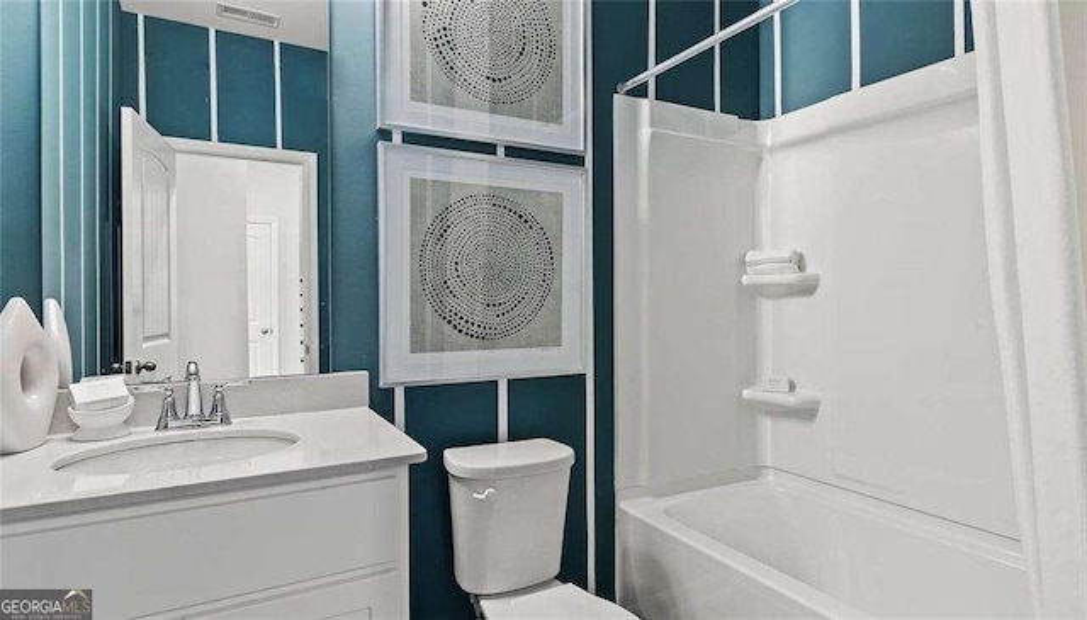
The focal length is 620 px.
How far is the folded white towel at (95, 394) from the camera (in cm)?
129.2
